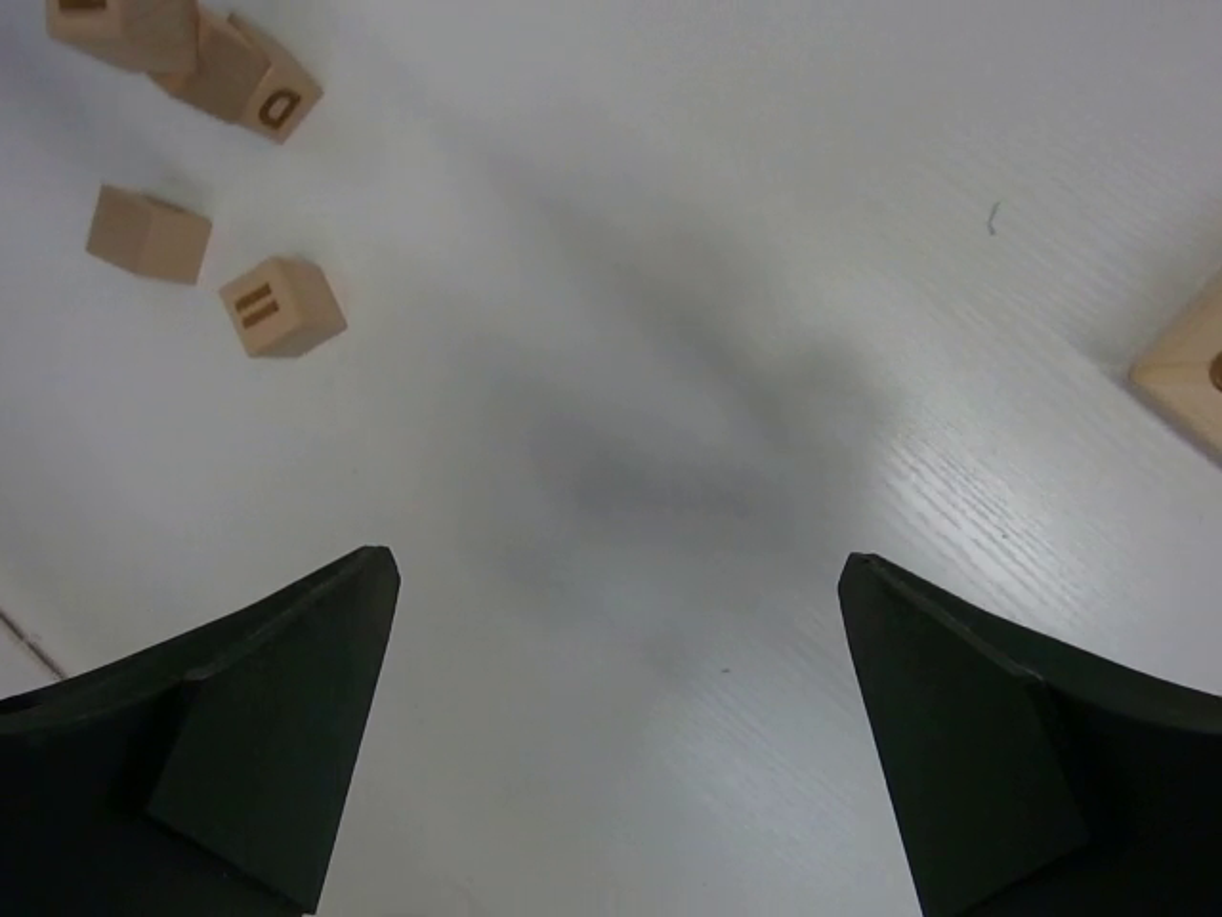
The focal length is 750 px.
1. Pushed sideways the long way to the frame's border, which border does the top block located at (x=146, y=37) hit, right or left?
right
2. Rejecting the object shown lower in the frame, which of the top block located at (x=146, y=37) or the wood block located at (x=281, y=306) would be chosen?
the top block
